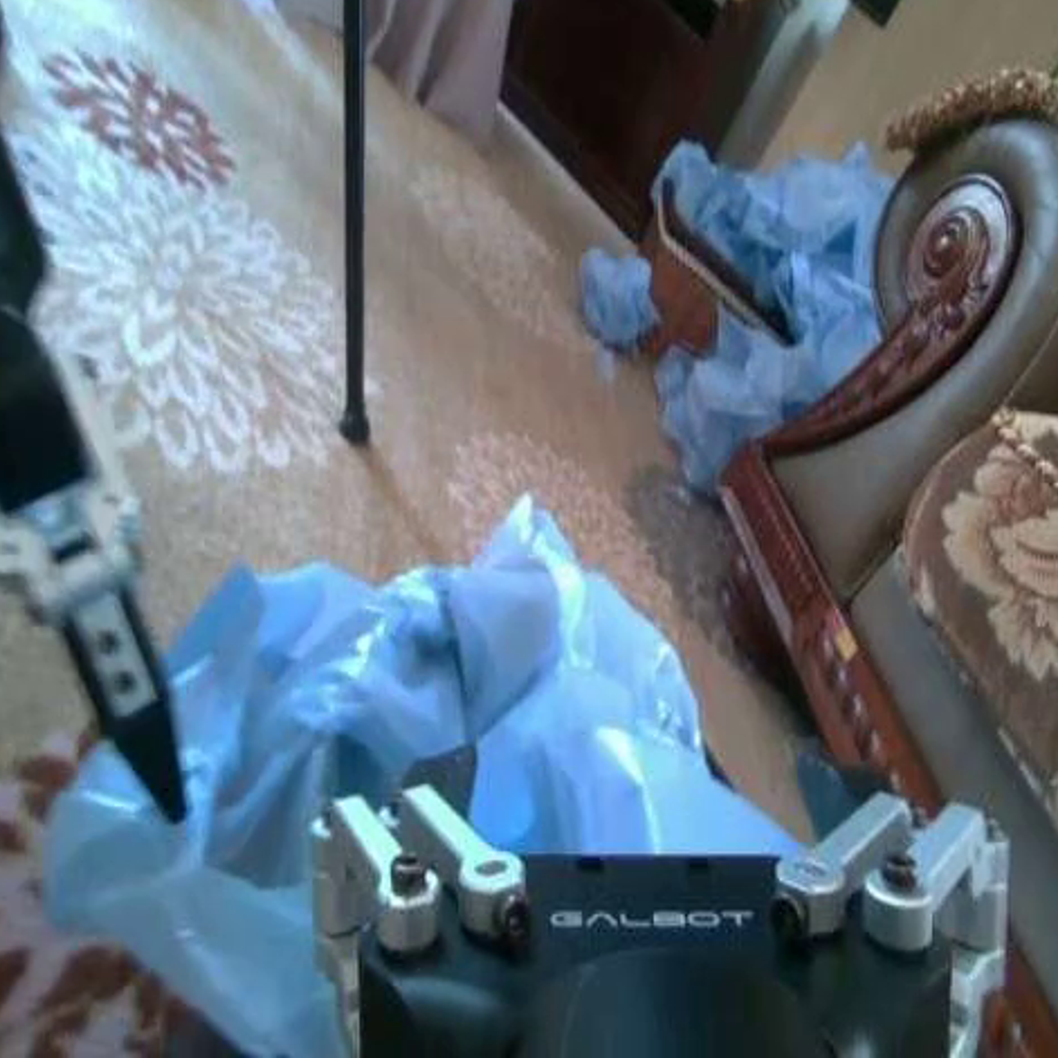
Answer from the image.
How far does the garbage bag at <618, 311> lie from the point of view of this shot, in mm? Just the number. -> 1382
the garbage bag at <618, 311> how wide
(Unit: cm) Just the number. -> 13.8
